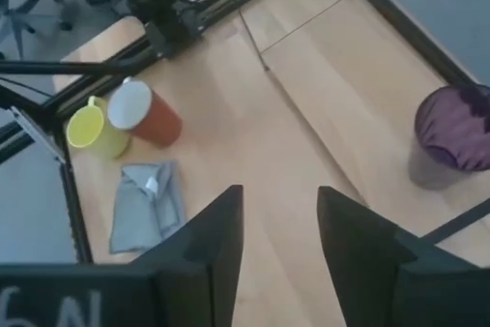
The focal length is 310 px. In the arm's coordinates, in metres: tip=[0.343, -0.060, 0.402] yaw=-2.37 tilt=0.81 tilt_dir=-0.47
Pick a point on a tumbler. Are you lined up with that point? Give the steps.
Tumbler: pixel (463, 133)
Going straight down, the gripper lands at: (349, 265)
Error right in the image ≈ 0.127 m
Error up in the image ≈ 0.104 m
Image right, in the arm's axes = (cos(yaw), sin(yaw)) = (cos(-2.37), sin(-2.37)) = (-0.717, -0.697)
Image up, in the arm's axes = (-sin(yaw), cos(yaw)) = (0.697, -0.717)
Move = error right × image right + error up × image up = 0.127 × (-0.717, -0.697) + 0.104 × (0.697, -0.717) = (-0.019, -0.163) m
New position = tip + move = (0.343, -0.060) + (-0.019, -0.163) = (0.324, -0.223) m
Distance to move = √((-0.019)² + (-0.163)²) = 0.164 m
Lined up (within 0.02 m)? 0.164 ≥ 0.02, so no
